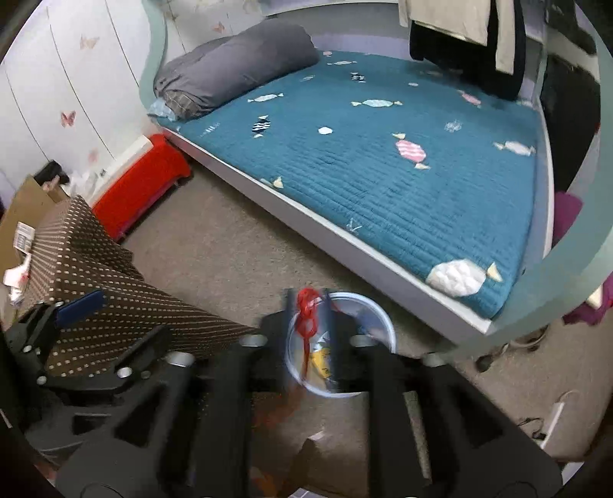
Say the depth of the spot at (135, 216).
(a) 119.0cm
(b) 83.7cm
(a)
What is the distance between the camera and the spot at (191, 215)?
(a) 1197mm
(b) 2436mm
(a)
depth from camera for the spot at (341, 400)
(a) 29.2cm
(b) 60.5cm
(b)
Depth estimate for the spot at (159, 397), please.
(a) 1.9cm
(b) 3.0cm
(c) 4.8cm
(c)
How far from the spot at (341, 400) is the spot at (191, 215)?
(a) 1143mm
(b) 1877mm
(a)
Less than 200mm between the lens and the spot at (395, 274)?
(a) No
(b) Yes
(a)
